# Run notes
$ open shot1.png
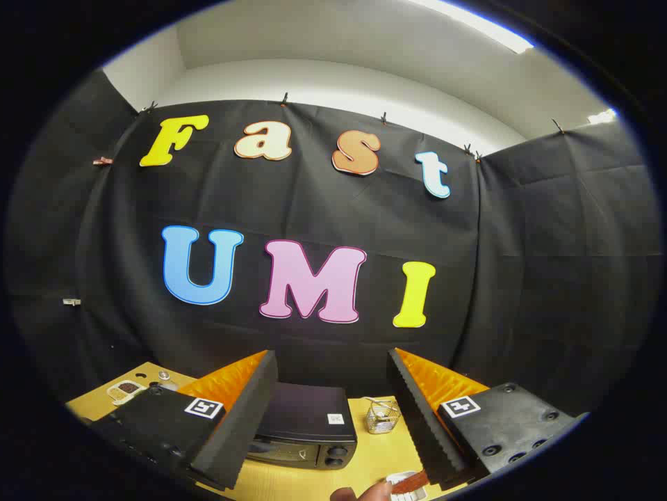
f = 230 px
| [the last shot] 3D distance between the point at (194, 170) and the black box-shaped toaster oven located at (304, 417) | 39 inches |
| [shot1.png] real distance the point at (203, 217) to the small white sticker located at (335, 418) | 32 inches |
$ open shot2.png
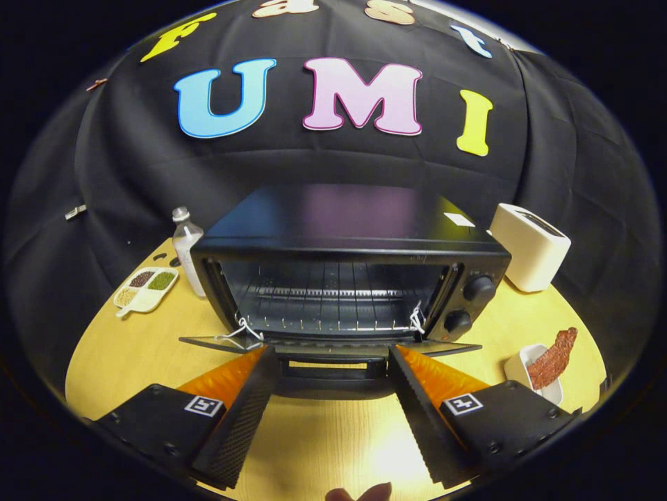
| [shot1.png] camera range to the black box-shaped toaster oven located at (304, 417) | 12 inches |
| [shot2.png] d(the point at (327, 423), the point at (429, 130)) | 32 inches |
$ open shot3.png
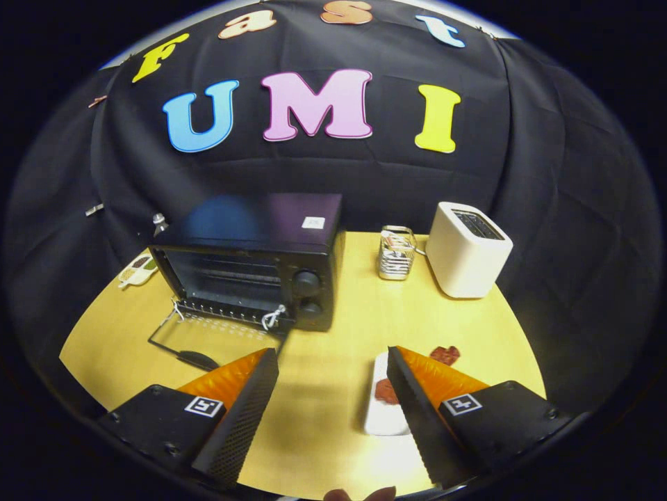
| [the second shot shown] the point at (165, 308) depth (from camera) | 13 inches |
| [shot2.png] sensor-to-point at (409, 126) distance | 22 inches |
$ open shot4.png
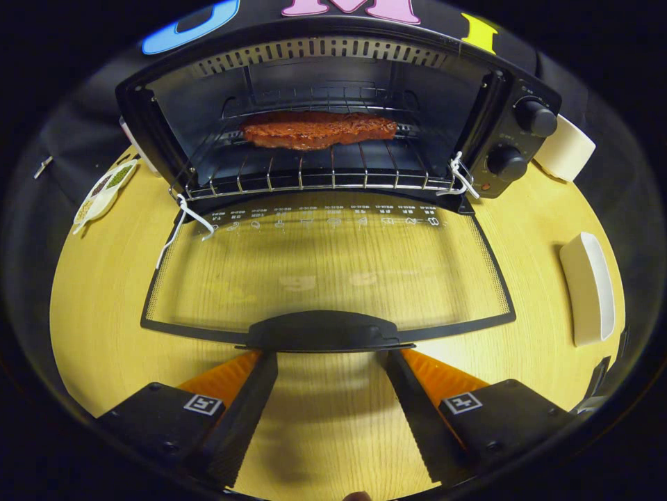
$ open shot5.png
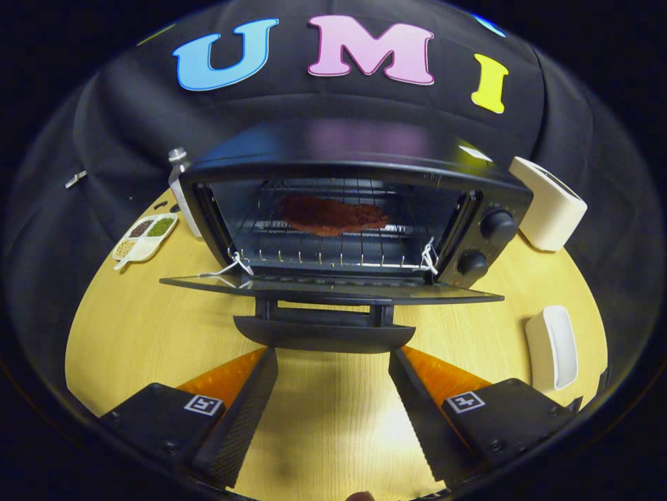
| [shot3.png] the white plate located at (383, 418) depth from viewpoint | 8 inches |
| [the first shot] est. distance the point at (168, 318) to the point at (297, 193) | 29 inches |
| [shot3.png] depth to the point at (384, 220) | 31 inches |
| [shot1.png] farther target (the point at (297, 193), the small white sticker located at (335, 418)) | the point at (297, 193) |
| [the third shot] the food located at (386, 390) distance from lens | 9 inches |
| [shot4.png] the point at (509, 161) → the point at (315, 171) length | 6 inches |
